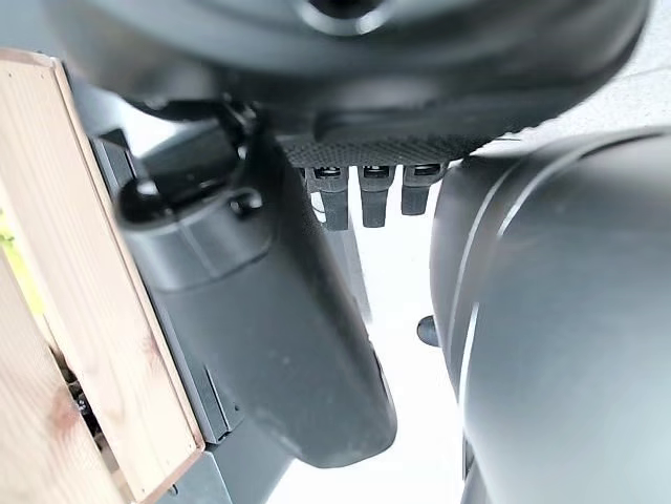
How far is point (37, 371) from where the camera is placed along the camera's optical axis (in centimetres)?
23.8

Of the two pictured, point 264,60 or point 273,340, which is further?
point 273,340

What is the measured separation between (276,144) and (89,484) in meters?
0.340

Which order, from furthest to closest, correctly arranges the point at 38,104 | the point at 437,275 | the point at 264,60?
the point at 38,104 → the point at 437,275 → the point at 264,60

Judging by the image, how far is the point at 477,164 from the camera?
91 mm

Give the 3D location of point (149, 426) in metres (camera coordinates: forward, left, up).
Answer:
(0.299, 0.173, -0.157)

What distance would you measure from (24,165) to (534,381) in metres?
0.343

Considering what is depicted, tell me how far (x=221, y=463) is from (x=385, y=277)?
41.0cm

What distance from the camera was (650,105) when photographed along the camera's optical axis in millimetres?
406

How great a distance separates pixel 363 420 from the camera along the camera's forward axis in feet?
0.287

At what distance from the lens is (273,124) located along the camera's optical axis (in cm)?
6.0

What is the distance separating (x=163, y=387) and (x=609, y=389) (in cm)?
35.2

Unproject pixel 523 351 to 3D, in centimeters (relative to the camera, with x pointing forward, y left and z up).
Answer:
(6.5, -4.0, -1.9)

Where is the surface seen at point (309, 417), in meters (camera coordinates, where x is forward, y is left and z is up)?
(0.082, 0.006, -0.041)

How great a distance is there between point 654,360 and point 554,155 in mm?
48

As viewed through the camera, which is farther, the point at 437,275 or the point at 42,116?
the point at 42,116

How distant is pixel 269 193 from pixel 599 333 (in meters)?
0.064

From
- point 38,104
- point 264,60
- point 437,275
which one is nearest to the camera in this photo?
point 264,60

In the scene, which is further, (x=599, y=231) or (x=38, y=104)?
(x=38, y=104)

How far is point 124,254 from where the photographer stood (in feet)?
0.965

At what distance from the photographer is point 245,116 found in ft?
0.187

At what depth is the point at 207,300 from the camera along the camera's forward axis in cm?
6.3

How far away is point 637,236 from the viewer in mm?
55
